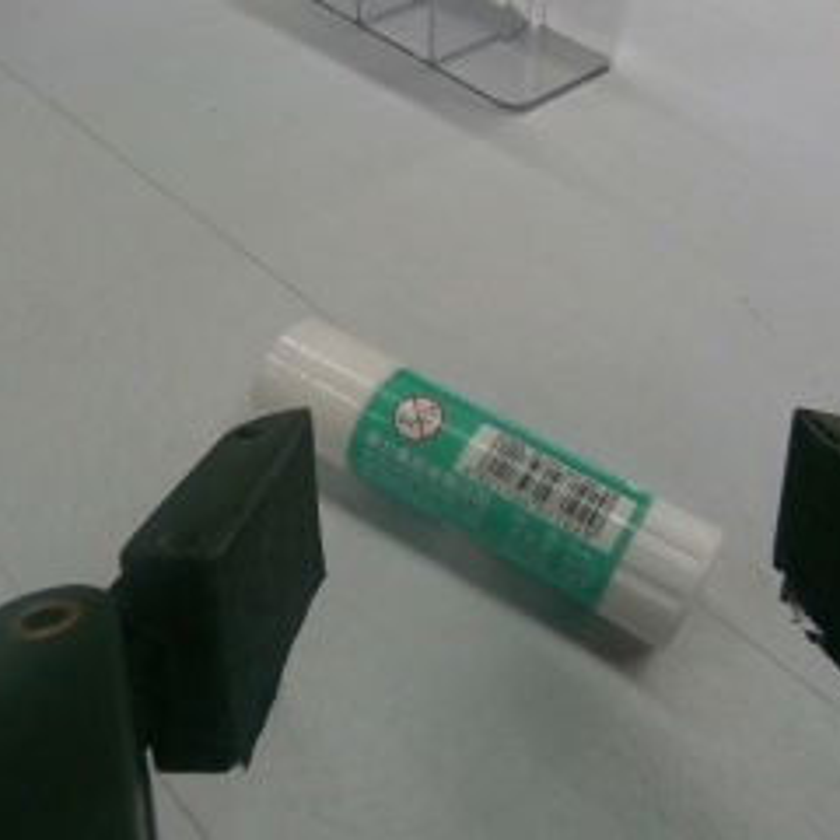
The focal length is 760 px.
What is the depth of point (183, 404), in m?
0.179
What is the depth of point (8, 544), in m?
0.154
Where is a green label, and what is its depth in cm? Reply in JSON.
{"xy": [547, 509], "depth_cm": 13.9}
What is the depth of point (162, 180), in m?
0.230
